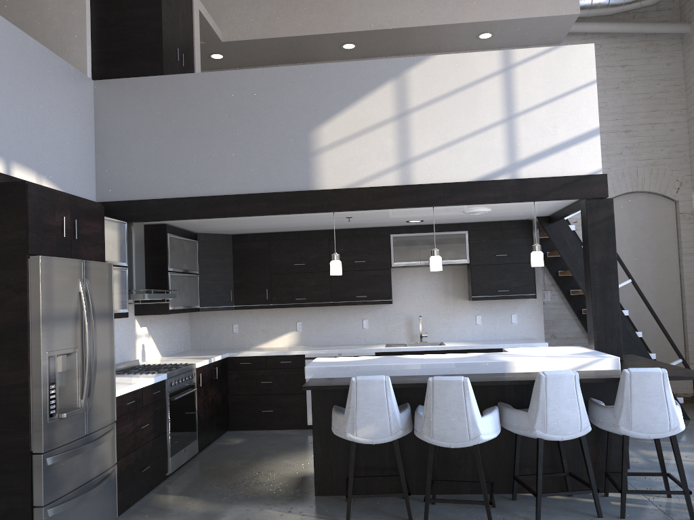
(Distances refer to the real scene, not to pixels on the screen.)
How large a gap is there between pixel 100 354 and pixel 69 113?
7.27 ft

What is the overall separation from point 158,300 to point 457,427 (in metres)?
3.50

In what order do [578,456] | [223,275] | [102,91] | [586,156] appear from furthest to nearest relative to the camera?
[223,275] > [102,91] > [586,156] > [578,456]

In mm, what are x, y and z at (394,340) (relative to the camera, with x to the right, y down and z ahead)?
(584, 877, 7347)

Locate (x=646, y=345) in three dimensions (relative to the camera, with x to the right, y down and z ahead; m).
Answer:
(3.68, 0.94, 7.38)

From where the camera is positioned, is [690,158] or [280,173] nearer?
[280,173]

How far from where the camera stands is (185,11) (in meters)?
6.02

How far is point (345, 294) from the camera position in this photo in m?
7.09

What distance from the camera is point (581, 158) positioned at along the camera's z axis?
497cm

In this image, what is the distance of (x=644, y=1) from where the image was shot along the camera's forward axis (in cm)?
701

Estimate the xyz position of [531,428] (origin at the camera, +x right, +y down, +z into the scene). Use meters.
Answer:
(1.18, 1.02, 3.84)

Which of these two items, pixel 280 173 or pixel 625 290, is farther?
pixel 625 290

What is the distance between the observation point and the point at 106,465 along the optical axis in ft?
13.0

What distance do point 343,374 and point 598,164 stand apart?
271 cm

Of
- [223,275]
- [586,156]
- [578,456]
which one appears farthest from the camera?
[223,275]

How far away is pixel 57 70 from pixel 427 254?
4184 millimetres

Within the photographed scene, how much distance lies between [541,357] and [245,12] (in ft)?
17.7

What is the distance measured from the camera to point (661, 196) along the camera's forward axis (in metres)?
7.64

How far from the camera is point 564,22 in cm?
711

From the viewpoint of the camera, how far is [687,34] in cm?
743

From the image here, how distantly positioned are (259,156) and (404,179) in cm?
126

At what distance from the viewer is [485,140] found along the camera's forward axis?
5.04 m

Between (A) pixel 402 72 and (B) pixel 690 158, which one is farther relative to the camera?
(B) pixel 690 158
